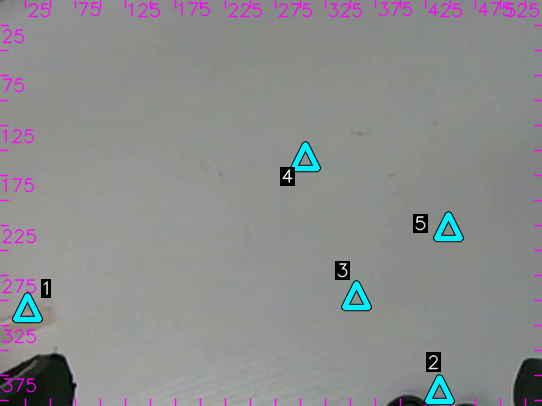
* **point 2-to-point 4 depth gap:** 89 mm
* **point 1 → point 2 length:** 263 mm
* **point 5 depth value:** 419 mm
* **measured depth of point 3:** 417 mm
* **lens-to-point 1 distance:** 480 mm
